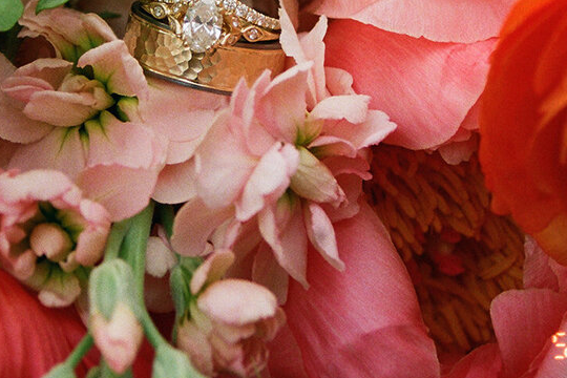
What is the distance between the camera and the point at (408, 72)?
19.8 centimetres
What is the distance between the camera and the pair of rings?
19.6 centimetres
What is the distance between the camera and the point at (530, 158)?
17.0 centimetres
What is the distance between the camera and the diamond ring?
19.6 centimetres
What is the distance between the camera and the point at (86, 147)?
19.4 centimetres
